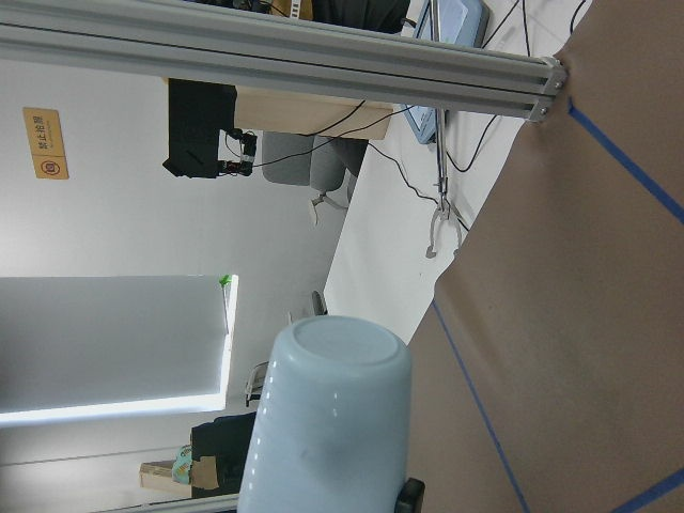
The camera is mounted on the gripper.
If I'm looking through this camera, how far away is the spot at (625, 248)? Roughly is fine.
About 49 centimetres
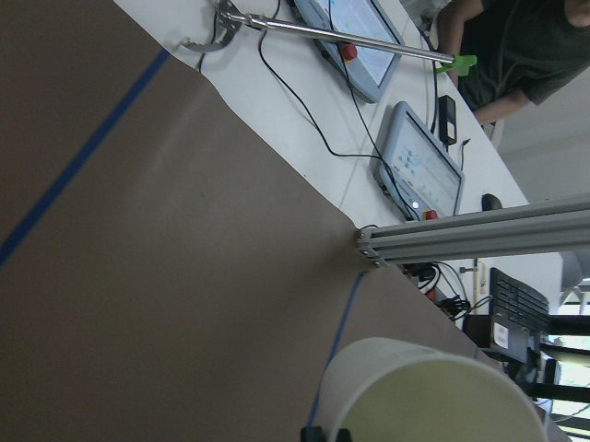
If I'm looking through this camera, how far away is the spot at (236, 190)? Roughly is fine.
About 50 centimetres
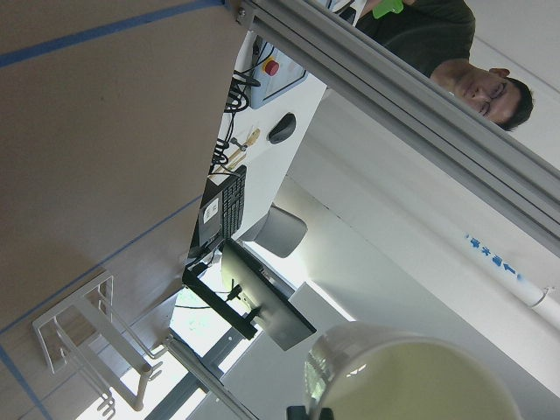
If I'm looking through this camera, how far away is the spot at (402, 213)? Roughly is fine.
About 250 centimetres
